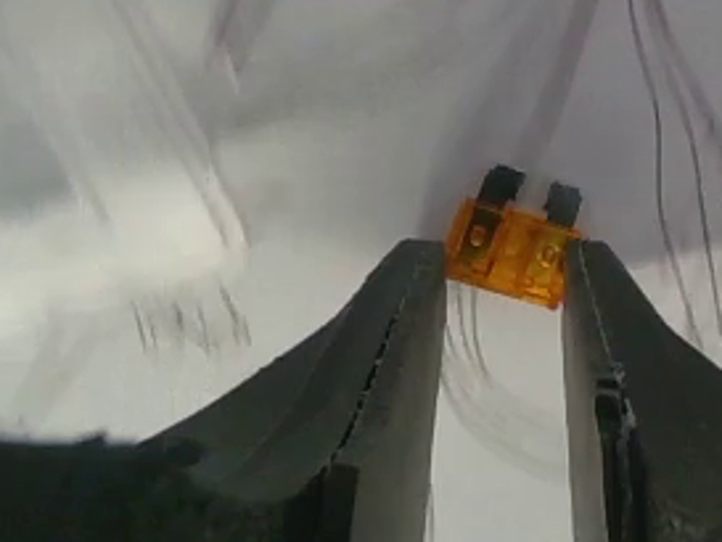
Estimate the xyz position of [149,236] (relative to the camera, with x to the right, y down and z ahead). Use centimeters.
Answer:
(-3.0, -0.5, 15.7)

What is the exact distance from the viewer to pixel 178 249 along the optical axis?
15.8cm

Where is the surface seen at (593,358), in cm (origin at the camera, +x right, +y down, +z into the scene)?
(2.2, 0.8, 9.9)

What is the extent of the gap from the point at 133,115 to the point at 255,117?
0.055 ft

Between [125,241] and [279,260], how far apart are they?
22 millimetres

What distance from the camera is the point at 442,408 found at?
0.167 metres

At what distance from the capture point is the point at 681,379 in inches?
3.61

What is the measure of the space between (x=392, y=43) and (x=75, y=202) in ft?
0.171

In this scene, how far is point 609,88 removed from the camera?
0.447 ft

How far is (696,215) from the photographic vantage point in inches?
5.67

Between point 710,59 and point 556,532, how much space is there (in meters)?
0.086

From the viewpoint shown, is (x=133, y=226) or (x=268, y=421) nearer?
(x=268, y=421)

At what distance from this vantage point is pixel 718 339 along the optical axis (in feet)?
0.506

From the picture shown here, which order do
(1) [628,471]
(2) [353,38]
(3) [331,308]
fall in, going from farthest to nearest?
1. (3) [331,308]
2. (2) [353,38]
3. (1) [628,471]

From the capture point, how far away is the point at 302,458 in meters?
0.076

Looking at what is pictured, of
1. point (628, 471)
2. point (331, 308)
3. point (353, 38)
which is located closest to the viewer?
point (628, 471)

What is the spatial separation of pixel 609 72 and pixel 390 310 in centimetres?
4.8

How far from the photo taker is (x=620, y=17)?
0.429 feet

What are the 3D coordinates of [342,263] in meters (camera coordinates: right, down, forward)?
(-0.002, -0.001, 0.155)

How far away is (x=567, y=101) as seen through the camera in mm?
138

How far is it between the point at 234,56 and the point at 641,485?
0.092 m
